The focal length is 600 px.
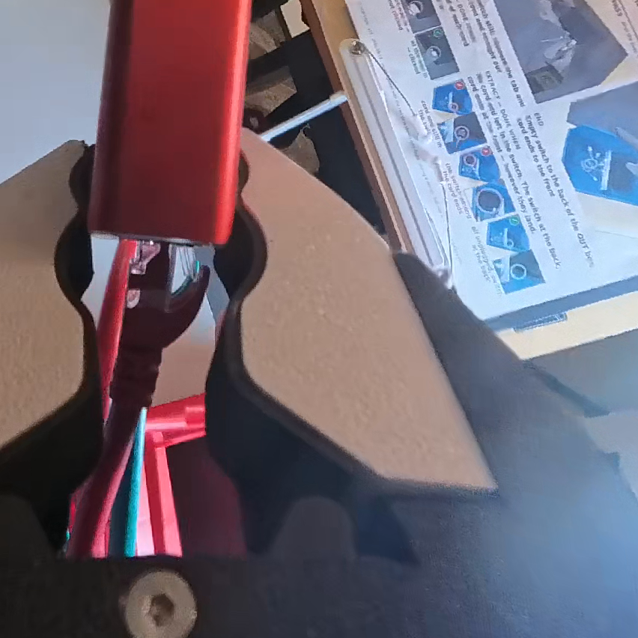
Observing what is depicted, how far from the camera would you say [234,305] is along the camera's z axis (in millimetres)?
95

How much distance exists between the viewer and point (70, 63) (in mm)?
356

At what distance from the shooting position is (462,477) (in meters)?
0.075

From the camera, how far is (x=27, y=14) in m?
0.319

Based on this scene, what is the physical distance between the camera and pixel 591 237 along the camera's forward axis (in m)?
0.526

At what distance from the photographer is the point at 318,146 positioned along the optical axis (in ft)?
5.805

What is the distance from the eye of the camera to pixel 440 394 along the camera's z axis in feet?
0.268
